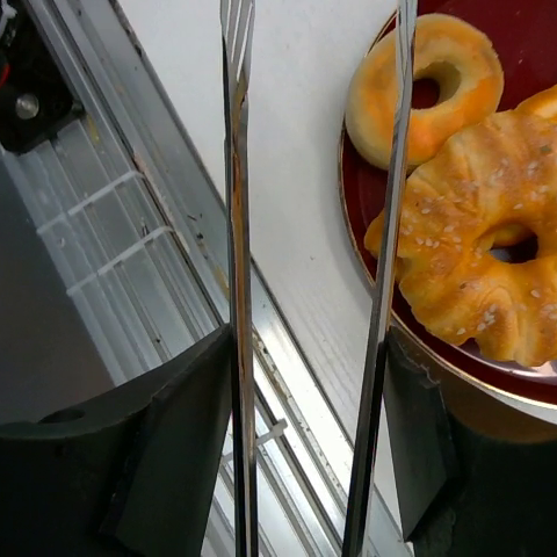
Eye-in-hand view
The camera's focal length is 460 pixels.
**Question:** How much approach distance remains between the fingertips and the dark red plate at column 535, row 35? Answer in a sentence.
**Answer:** For the fingertips to be even with the dark red plate at column 535, row 35, the arm must advance 0.234 m.

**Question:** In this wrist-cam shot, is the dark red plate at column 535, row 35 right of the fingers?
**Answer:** Yes

